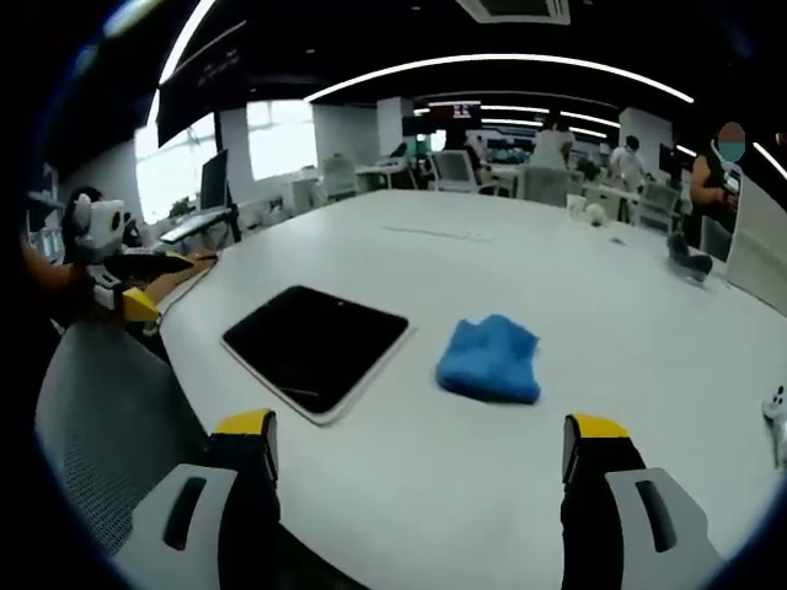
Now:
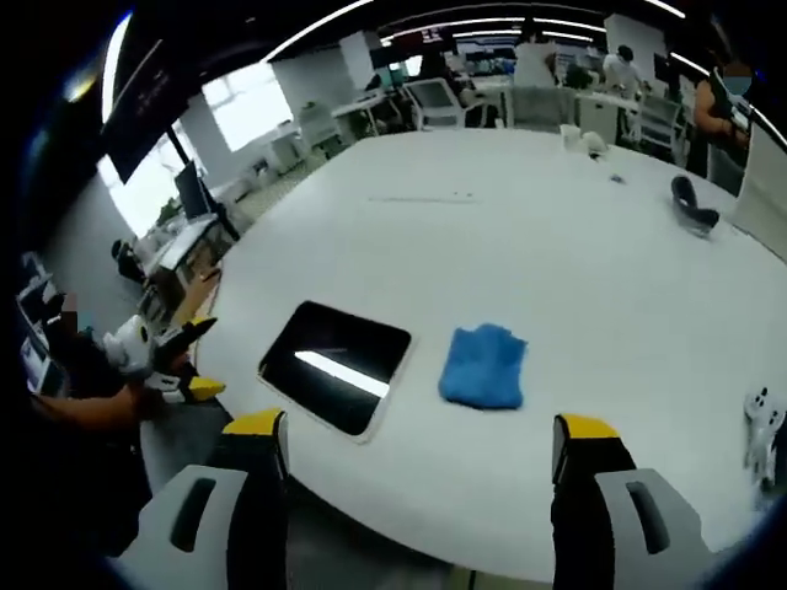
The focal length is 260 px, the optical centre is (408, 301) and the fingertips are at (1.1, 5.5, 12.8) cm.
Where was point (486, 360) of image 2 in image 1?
[494, 347]
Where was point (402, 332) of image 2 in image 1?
[399, 318]
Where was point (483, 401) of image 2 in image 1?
[491, 385]
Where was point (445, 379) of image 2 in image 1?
[445, 362]
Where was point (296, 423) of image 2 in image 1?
[249, 391]
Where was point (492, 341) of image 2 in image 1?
[502, 330]
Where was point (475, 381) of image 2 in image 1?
[481, 364]
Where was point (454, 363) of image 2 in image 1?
[456, 349]
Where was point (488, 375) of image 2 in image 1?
[498, 360]
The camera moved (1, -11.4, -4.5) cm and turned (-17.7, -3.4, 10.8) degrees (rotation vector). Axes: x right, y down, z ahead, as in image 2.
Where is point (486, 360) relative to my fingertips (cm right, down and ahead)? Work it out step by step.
Same point in image 1: (494, 347)
Lens distortion: small
With the camera's turn undone = (494, 347) rotated by (17.7, 3.4, -10.8) degrees = (511, 248)
Shift in y = 248 - 360 = -112 px
Pixels from centre = 248 - 301 = -53 px
Depth = (focal length * move down - pixels from centre * move ahead) / shift = (260 * (-11.4) - (-53) * (-4.5)) / (-112) = (-2964 - 238.5) / (-112) = -3202.5 / (-112) = 28.6 cm
Right of the camera: about 8.9 cm
Down from the camera: about 6.9 cm
From the fingertips = (right, down, depth) - fingertips = (8.9, 6.9, 28.6) - (1.1, 5.5, 12.8) = (7.8, 1.4, 15.8) cm
Would closing now pinch that exact spot? no
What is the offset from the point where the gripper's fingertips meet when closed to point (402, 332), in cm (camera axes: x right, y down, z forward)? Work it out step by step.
Same point in image 1: (399, 318)
Lens distortion: small
With the camera's turn undone = (399, 318) rotated by (17.7, 3.4, -10.8) degrees = (410, 237)
Shift in y = 237 - 332 = -95 px
Pixels from centre = 237 - 301 = -64 px
Depth = (focal length * move down - pixels from centre * move ahead) / shift = (260 * (-11.4) - (-64) * (-4.5)) / (-95) = (-2964 - 288) / (-95) = -3252 / (-95) = 34.2 cm
Right of the camera = (x - centre x) * depth / focal length = (402 - 408) * 34.2 / 260 = -0.8 cm
Down from the camera = (y - centre y) * depth / focal length = (332 - 301) * 34.2 / 260 = 4.1 cm
From the fingertips = (right, down, depth) - fingertips = (-0.8, 4.1, 34.2) - (1.1, 5.5, 12.8) = (-1.9, -1.4, 21.4) cm
Would closing now pinch that exact spot? no
